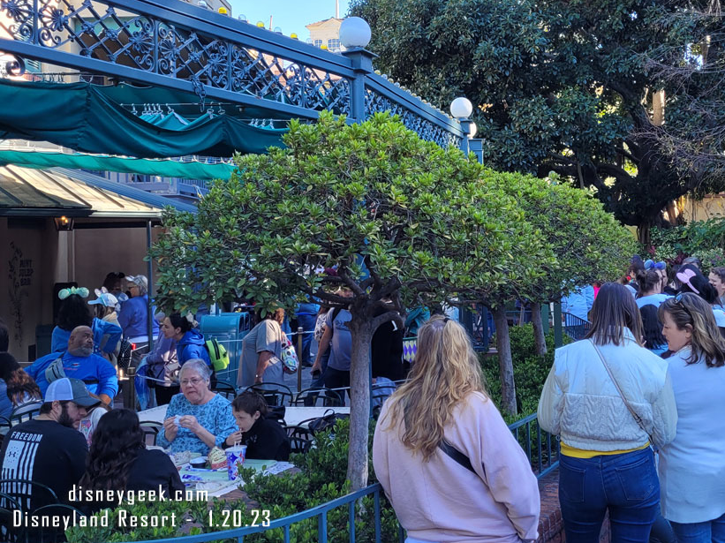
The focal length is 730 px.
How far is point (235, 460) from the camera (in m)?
4.945
